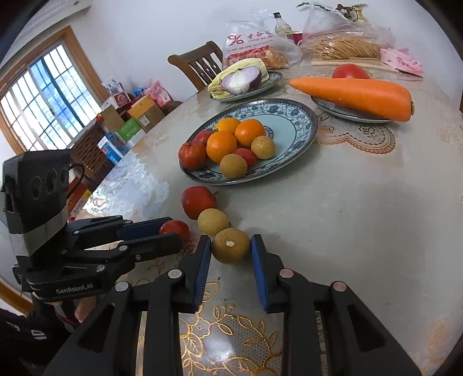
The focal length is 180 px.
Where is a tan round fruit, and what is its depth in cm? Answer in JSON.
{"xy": [230, 244], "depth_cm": 10.9}
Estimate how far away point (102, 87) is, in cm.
137.4
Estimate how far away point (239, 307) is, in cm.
10.5
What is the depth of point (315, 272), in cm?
10.1
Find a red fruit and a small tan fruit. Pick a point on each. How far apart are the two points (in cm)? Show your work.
Red fruit: pixel (196, 199), depth ≈ 15.0 cm
Small tan fruit: pixel (264, 148), depth ≈ 16.5 cm
Offset in the image plane ≈ 7.8 cm
Depth offset = 16.5 - 15.0 = 1.5 cm
Distance = sqrt(offset in the image plane^2 + depth offset^2) = sqrt(7.8^2 + 1.5^2) = 7.9 cm
